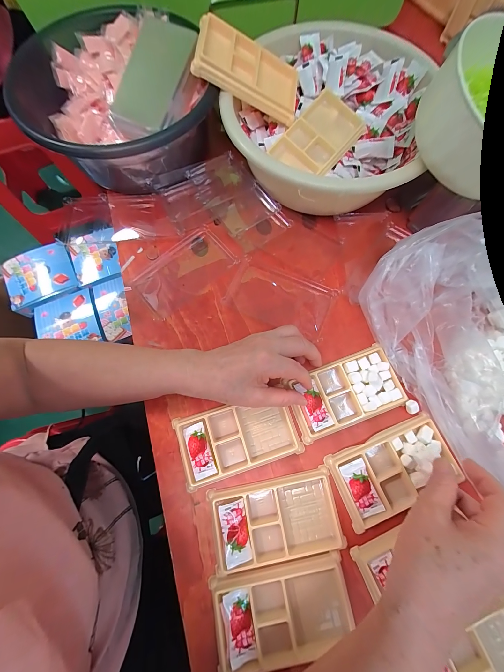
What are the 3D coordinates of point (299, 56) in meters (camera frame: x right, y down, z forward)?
(0.068, -0.404, 0.358)

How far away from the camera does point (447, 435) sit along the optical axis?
0.886 feet

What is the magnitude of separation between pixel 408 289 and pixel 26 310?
0.848 m

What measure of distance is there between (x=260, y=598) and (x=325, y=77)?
2.136 feet

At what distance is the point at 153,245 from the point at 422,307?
1.173 feet

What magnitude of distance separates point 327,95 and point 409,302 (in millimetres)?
303

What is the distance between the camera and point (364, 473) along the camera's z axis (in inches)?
10.71

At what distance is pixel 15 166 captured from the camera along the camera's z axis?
3.579 ft

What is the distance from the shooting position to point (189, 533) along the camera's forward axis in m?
0.270

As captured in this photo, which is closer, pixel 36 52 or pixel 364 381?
pixel 364 381

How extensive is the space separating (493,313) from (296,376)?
11.08 inches

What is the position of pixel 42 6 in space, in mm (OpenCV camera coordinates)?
(-273, -428, 323)

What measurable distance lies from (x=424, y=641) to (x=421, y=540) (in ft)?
0.185

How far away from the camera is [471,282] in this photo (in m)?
0.311

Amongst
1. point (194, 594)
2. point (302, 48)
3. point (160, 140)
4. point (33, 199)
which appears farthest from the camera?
point (33, 199)

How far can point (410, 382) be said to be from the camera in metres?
0.303

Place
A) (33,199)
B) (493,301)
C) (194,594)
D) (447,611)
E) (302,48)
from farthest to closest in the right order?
1. (33,199)
2. (302,48)
3. (493,301)
4. (194,594)
5. (447,611)

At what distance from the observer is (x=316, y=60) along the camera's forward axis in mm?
356

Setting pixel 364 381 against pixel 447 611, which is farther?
pixel 364 381

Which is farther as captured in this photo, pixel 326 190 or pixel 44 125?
pixel 44 125

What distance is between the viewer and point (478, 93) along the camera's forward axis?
0.830 ft

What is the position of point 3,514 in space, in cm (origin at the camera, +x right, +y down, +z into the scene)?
(-19.5, 14.1, 19.5)

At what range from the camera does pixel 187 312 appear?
33.7 centimetres
